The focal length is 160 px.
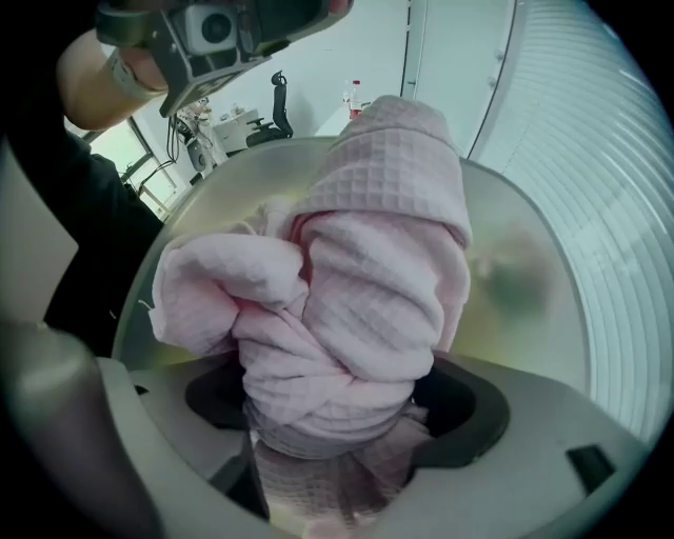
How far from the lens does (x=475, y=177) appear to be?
38.2 centimetres

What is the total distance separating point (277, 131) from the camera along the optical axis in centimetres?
147.8

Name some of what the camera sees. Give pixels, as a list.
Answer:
- bunched pink waffle-weave towel [369,275]
- translucent laundry basket [527,275]

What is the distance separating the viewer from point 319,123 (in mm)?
1839

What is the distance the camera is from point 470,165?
1.284 feet

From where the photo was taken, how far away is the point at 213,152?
1562 millimetres
